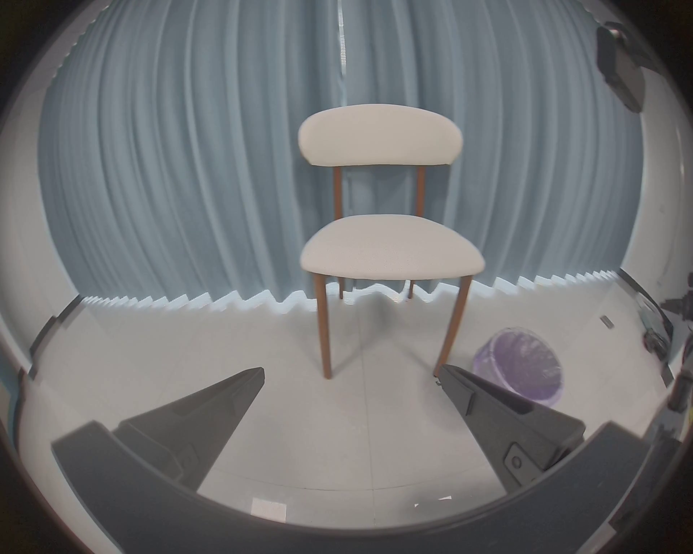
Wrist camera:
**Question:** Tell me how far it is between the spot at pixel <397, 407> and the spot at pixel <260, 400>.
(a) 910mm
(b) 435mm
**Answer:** b

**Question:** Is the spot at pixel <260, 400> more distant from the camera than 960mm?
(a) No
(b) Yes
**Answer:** a

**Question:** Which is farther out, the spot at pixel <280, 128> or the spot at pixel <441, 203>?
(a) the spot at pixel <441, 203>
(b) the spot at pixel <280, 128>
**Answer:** a

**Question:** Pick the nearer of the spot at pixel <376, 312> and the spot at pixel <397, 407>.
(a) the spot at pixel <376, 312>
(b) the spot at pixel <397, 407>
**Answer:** b

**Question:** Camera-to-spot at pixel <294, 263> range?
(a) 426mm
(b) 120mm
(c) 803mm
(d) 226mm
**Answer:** c

